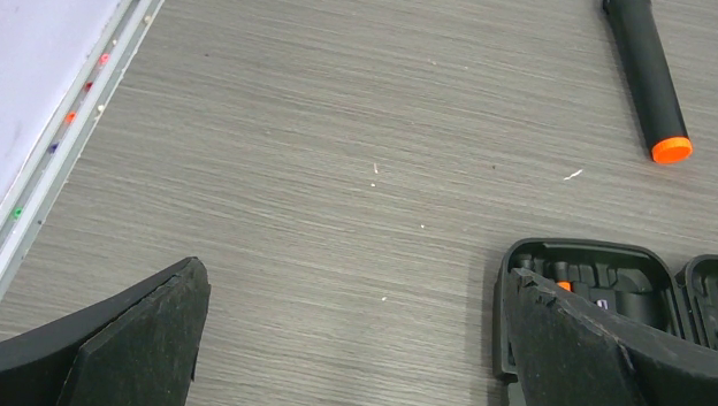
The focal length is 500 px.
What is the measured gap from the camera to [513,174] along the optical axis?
45.3 cm

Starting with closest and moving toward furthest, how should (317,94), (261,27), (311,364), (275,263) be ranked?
(311,364) < (275,263) < (317,94) < (261,27)

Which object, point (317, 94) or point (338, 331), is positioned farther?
point (317, 94)

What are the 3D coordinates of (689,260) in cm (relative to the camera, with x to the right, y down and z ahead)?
(29.2, 5.1, 42.9)

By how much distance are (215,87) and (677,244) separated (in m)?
0.440

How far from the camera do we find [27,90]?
1.432ft

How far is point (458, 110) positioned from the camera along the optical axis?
1.577 feet

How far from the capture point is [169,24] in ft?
1.620

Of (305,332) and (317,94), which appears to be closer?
(305,332)

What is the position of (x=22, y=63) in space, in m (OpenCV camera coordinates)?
(-0.284, -0.118, 0.424)

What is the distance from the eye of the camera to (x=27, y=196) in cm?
42.5

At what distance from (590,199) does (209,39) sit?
0.391 metres

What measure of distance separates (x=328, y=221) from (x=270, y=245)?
0.166 ft

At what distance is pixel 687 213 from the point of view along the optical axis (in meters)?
0.453

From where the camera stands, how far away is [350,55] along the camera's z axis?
49.9cm

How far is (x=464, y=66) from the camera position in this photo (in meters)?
0.510

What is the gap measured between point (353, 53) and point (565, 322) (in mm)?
438

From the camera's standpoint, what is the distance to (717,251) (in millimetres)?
437

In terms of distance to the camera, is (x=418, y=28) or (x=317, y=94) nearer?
(x=317, y=94)

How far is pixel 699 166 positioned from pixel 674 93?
0.247ft

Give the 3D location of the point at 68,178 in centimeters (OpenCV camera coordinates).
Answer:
(-23.5, -1.9, 40.3)

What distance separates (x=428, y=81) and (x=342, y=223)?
181 mm

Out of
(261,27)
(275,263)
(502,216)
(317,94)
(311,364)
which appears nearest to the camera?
(311,364)
